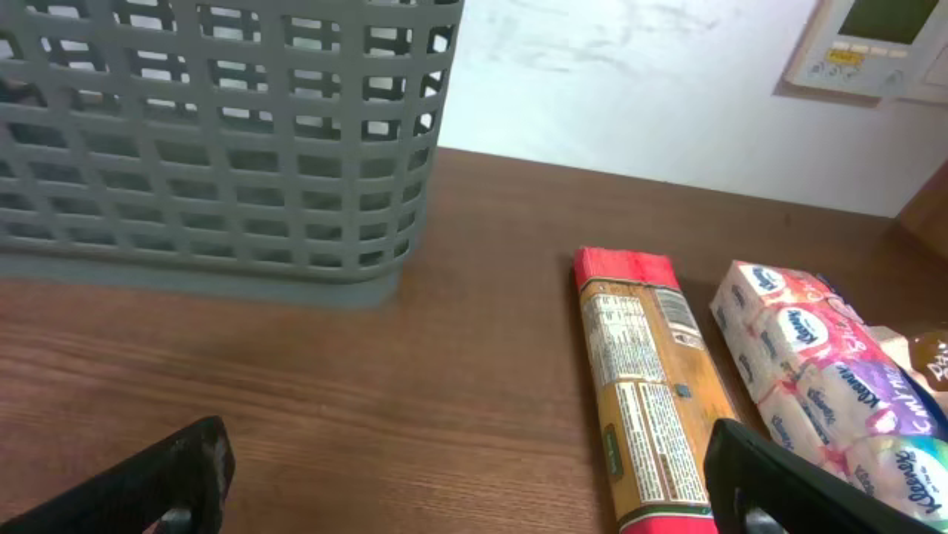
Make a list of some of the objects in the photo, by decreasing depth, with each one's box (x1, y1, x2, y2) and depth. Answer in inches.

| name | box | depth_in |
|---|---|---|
| white wall control panel | [785, 0, 948, 98] | 19.8 |
| brown snack package | [576, 248, 735, 534] | 11.0 |
| tissue pack bundle | [711, 261, 948, 531] | 11.0 |
| gray plastic basket | [0, 0, 464, 306] | 9.9 |

